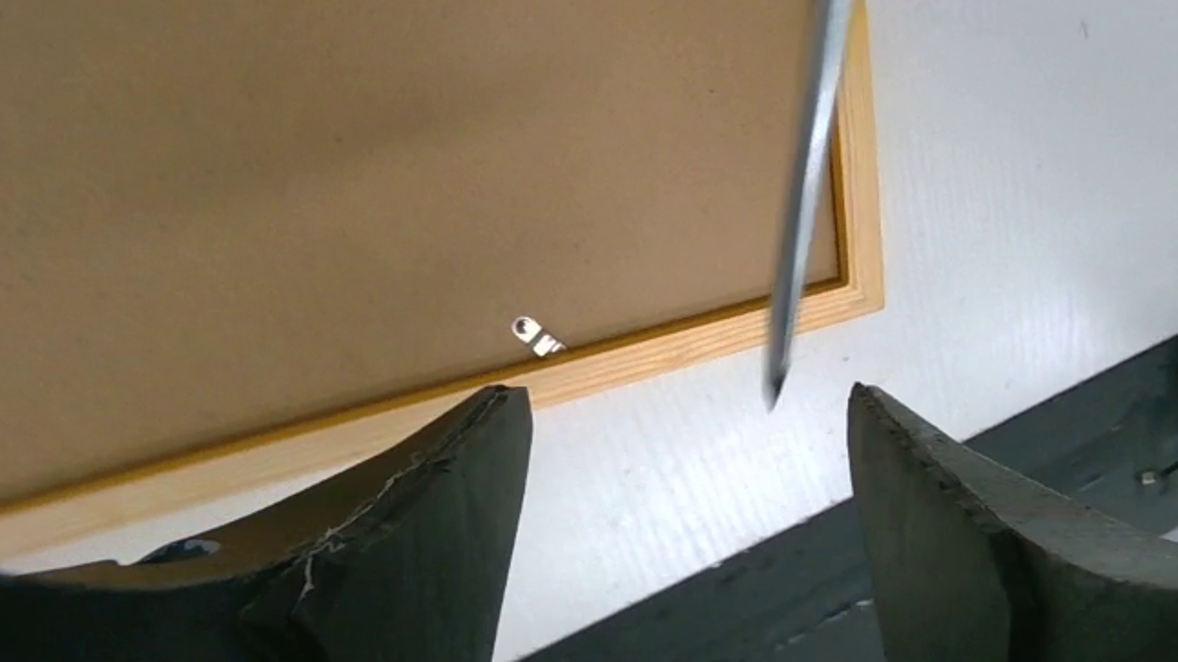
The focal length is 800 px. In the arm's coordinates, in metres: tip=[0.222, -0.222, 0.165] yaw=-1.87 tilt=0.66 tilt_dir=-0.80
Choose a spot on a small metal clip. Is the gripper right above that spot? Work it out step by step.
Small metal clip: at (531, 334)
Where the gripper would land: (553, 242)
Offset right in the picture ≈ -0.010 m
Offset up in the picture ≈ -0.033 m
Picture right, in the arm's axes = (cos(yaw), sin(yaw)) = (cos(-1.87), sin(-1.87)) = (-0.295, -0.956)
Picture up, in the arm's axes = (-sin(yaw), cos(yaw)) = (0.956, -0.295)
Move = offset right × picture right + offset up × picture up = -0.010 × (-0.295, -0.956) + (-0.033) × (0.956, -0.295) = (-0.029, 0.019) m
Target = tip + move = (0.222, -0.222) + (-0.029, 0.019) = (0.193, -0.203) m
Length of the move = √((-0.029)² + 0.019²) = 0.035 m
Lined up (within 0.02 m)? 0.035 ≥ 0.02, so no
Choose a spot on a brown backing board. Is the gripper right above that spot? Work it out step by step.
Brown backing board: at (708, 26)
Where the gripper would land: (553, 242)
Offset right in the picture ≈ 0.056 m
Offset up in the picture ≈ 0.073 m
Picture right, in the arm's axes = (cos(yaw), sin(yaw)) = (cos(-1.87), sin(-1.87)) = (-0.295, -0.956)
Picture up, in the arm's axes = (-sin(yaw), cos(yaw)) = (0.956, -0.295)
Move = offset right × picture right + offset up × picture up = 0.056 × (-0.295, -0.956) + 0.073 × (0.956, -0.295) = (0.053, -0.075) m
Target = tip + move = (0.222, -0.222) + (0.053, -0.075) = (0.275, -0.297) m
Length of the move = √(0.053² + (-0.075)²) = 0.092 m
Lined up (within 0.02 m)? 0.092 ≥ 0.02, so no
